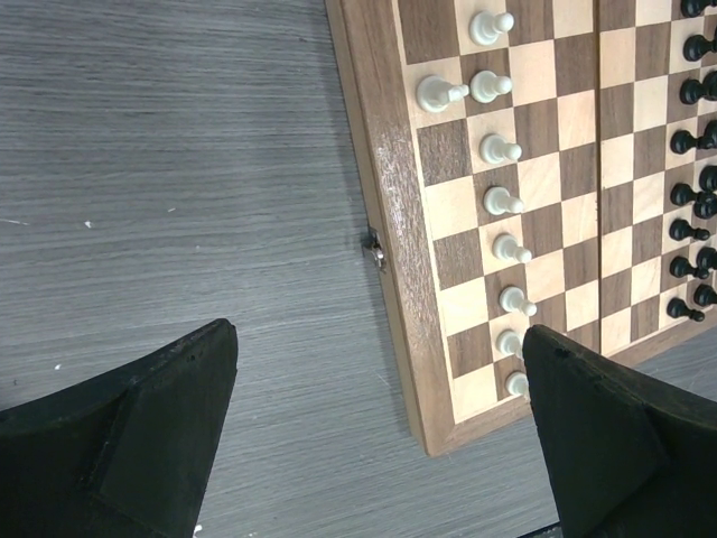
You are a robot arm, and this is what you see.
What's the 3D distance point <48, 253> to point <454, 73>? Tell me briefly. Approximately 21.3 cm.
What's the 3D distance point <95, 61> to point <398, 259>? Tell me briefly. Approximately 16.8 cm.
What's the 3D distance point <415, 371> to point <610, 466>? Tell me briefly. Approximately 20.2 cm.
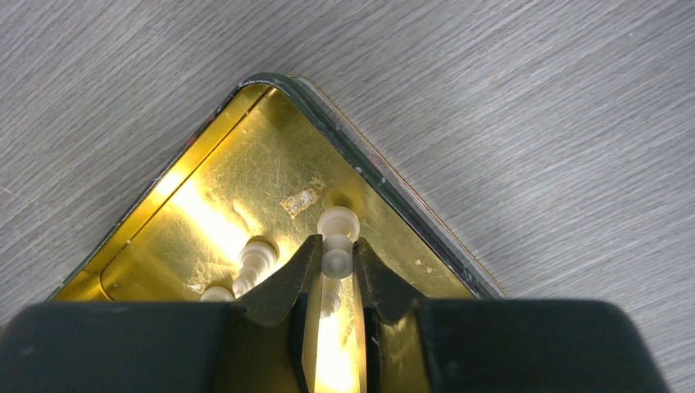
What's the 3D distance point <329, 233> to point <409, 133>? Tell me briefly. Approximately 6.1 cm.
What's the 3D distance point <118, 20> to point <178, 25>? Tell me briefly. Approximately 2.8 cm.
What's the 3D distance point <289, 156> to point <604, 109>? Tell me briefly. Approximately 14.6 cm.
